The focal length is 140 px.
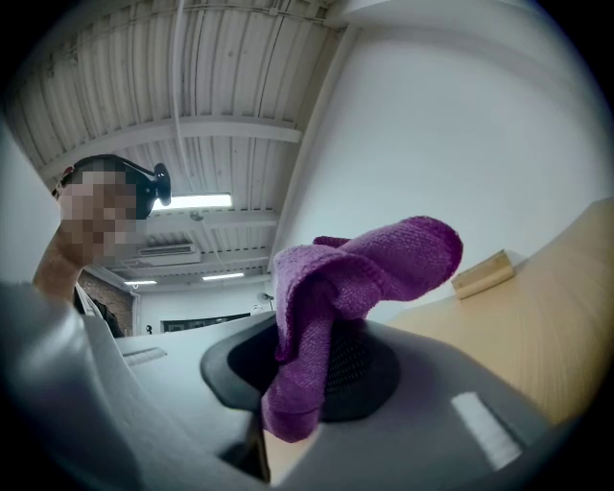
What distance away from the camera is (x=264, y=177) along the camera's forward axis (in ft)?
7.080

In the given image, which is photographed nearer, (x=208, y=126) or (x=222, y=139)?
(x=208, y=126)

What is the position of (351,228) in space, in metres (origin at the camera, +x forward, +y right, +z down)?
(1.167, 0.370, -0.090)

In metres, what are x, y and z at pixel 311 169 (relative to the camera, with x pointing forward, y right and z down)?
(1.605, 0.056, -0.822)

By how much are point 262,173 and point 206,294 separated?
396.7 cm

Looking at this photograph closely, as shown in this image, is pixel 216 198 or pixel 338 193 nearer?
pixel 338 193

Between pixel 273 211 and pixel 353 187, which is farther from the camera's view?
pixel 273 211

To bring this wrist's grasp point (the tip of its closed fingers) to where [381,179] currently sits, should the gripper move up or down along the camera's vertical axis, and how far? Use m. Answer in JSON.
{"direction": "up", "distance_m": 0.435}

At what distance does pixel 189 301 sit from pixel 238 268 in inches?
72.49

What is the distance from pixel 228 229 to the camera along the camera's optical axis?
297.0 centimetres

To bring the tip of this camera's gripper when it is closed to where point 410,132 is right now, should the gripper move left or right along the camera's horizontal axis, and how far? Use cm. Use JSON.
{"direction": "right", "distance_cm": 56.2}

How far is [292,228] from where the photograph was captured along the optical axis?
2388mm

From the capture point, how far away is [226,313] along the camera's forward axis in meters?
3.777

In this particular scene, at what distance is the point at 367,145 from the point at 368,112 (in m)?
0.245

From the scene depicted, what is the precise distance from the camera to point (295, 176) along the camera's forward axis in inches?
72.68

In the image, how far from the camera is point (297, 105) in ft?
4.392

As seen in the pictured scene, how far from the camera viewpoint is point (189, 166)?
1.554m

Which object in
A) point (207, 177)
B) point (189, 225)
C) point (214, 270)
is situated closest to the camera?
point (207, 177)

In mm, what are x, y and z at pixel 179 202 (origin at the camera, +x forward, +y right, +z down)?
(1403, -1523, -443)

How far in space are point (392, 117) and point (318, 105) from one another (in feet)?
2.788

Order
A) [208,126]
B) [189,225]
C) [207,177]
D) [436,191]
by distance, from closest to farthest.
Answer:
[436,191], [208,126], [207,177], [189,225]

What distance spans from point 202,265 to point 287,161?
368.5 cm

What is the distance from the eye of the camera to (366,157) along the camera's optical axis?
90.5 cm

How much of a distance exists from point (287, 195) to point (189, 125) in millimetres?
1501

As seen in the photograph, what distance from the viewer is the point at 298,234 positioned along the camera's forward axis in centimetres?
216.5

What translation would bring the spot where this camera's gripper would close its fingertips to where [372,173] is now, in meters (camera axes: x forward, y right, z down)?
(0.778, 0.452, -0.501)

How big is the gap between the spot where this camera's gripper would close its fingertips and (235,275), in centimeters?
458.7
